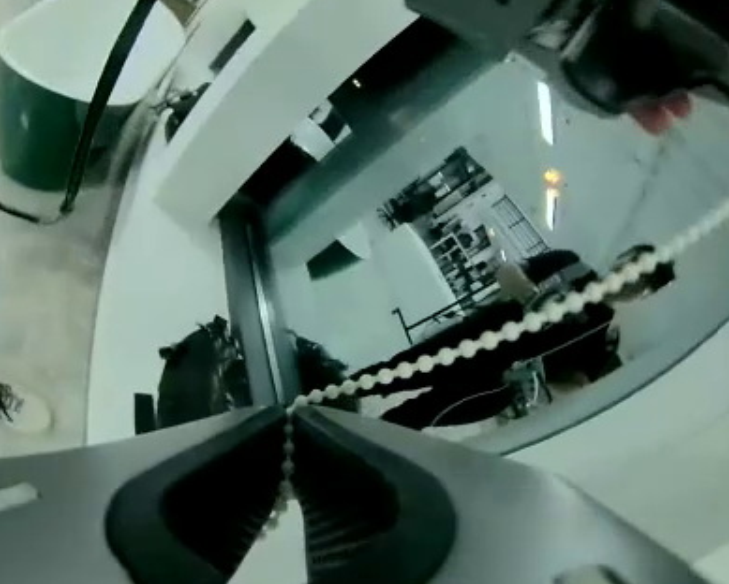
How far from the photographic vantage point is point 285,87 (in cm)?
51.7

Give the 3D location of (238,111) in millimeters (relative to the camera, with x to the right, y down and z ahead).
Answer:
(-269, -414, 520)

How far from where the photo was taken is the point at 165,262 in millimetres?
588

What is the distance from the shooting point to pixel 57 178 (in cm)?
59.2

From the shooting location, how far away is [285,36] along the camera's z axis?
1.392ft

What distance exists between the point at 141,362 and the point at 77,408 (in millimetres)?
379

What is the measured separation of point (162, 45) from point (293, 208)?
3.732ft

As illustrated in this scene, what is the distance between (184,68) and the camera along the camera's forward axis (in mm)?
1268

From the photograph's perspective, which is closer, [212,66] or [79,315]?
[79,315]

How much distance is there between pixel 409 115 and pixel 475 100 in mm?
199

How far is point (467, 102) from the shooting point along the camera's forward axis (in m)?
0.72

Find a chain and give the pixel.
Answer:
[283,455]

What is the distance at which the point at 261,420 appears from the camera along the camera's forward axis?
94 millimetres

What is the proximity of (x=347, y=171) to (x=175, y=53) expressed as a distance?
44.88 inches

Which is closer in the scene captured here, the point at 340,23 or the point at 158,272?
the point at 340,23

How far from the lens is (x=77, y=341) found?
565 millimetres

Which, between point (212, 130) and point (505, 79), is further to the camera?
point (505, 79)

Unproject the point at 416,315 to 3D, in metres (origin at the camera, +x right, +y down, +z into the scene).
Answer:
(0.560, 0.249, 3.069)
